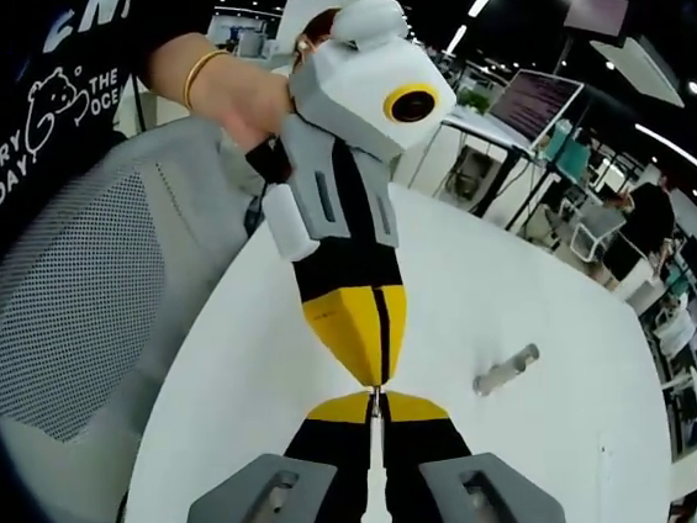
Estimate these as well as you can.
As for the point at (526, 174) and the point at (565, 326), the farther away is the point at (526, 174).
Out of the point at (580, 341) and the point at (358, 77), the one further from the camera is the point at (580, 341).
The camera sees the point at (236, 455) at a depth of 14.7 cm.
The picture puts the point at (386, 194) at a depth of 15.2 cm.
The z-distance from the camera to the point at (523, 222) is 182.8 cm.
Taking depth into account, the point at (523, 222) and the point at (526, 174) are 44.2 cm apart.
